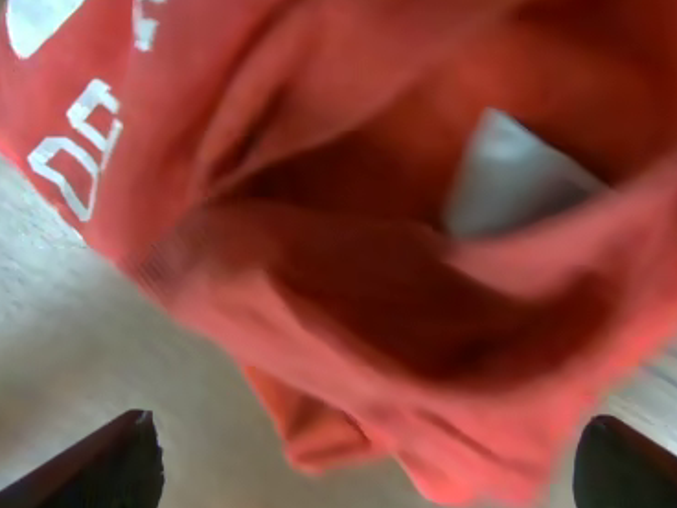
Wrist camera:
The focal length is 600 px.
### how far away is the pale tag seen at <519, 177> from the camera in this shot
Around 14.7 cm.

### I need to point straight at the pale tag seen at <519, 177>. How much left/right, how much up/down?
Right: 3.7 cm, then up: 2.1 cm.

